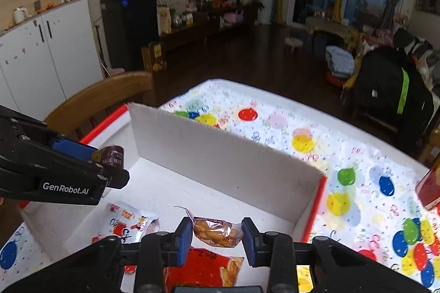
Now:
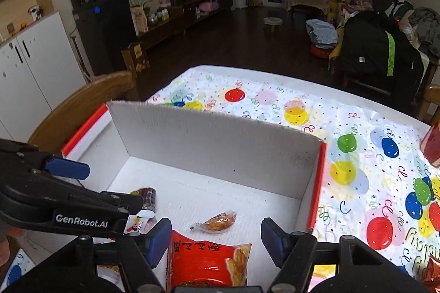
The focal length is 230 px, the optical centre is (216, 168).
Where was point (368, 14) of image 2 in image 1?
[387, 49]
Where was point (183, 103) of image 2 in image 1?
[197, 114]
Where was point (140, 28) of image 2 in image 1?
[163, 28]
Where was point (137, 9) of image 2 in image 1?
[163, 9]
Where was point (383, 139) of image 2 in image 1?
[381, 177]
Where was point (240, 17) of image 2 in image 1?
[262, 33]
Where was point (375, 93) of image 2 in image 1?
[382, 128]
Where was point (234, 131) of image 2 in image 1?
[245, 152]
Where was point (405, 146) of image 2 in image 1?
[401, 187]
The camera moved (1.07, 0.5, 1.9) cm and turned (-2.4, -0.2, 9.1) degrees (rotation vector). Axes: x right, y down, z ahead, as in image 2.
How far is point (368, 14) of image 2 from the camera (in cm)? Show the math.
Same point in image 1: (387, 49)
Lens distortion: too large to triangulate
Depth by eye ≈ 128.0 cm
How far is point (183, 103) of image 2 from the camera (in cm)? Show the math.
Same point in image 1: (197, 114)
Lens distortion: small
Without the rotation = (197, 114) rotated by (2.4, 0.2, -9.1) degrees = (188, 107)
Disparity in x = 188 − 183 = 5 px, too small to triangulate
Depth by eye ≈ 43.1 cm
